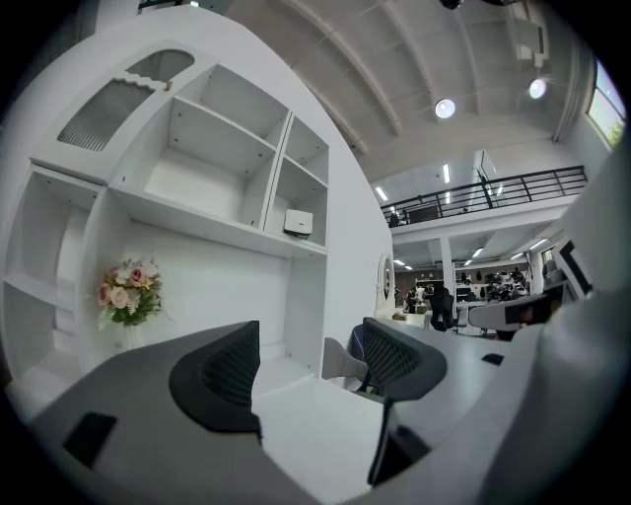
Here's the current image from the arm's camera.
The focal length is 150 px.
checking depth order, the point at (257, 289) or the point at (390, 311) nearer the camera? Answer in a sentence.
Of the point at (257, 289) and the point at (390, 311), the shallower in depth is the point at (257, 289).
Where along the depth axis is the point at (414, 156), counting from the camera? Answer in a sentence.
Relative to the camera, the point at (414, 156) sits at a depth of 11.9 feet.
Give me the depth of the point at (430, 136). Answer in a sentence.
Relative to the camera, the point at (430, 136) sits at a depth of 10.4 feet.
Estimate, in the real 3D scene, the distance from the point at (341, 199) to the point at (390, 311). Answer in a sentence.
The Euclidean distance from the point at (341, 199) to the point at (390, 311) measures 4.3 feet.
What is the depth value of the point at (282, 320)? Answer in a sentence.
From the viewpoint of this photo, the point at (282, 320) is 2.3 feet away.
